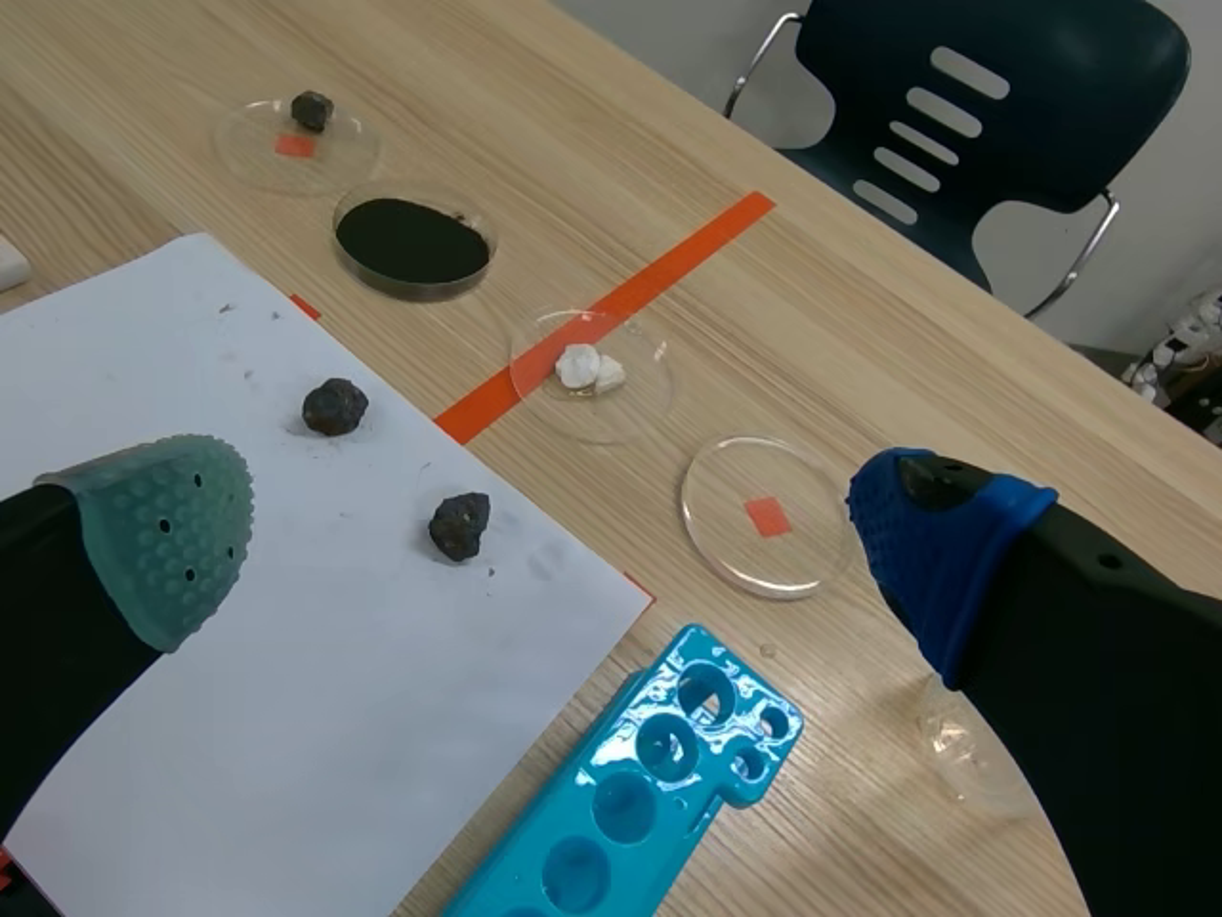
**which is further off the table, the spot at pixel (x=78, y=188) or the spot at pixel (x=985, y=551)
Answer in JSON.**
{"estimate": "spot at pixel (x=985, y=551)"}

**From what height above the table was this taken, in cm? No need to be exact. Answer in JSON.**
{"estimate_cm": 30}

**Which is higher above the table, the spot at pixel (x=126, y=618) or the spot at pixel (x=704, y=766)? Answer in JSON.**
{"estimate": "spot at pixel (x=126, y=618)"}

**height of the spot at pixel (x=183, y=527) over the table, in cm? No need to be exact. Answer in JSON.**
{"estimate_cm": 20}

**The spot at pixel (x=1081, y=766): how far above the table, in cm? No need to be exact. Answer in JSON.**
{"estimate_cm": 23}

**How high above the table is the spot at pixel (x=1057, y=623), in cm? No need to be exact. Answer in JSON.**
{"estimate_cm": 24}

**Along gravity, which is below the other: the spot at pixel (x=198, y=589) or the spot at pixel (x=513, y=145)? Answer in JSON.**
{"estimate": "spot at pixel (x=513, y=145)"}

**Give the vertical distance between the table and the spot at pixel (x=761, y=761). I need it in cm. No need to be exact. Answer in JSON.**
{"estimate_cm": 7}

